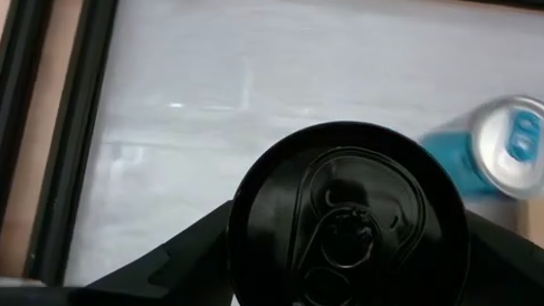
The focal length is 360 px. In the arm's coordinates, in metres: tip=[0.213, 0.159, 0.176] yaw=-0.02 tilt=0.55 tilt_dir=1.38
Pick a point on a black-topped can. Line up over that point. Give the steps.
Black-topped can: pixel (346, 231)
Spot straight below the gripper: (328, 215)
Offset right in the picture ≈ -0.001 m
Offset up in the picture ≈ -0.004 m
Picture right, in the arm's axes = (cos(yaw), sin(yaw)) = (cos(-0.02), sin(-0.02)) = (1.000, -0.020)
Picture up, in the arm's axes = (-sin(yaw), cos(yaw)) = (0.020, 1.000)
Move = offset right * picture right + offset up * picture up = -0.001 * (1.000, -0.020) + (-0.004) * (0.020, 1.000) = (-0.001, -0.004) m
Target = tip + move = (0.213, 0.159) + (-0.001, -0.004) = (0.212, 0.155) m
Distance to move = sqrt((-0.001)^2 + (-0.004)^2) = 0.004 m
Lined up already (within 0.02 m)? 0.004 < 0.02, so yes
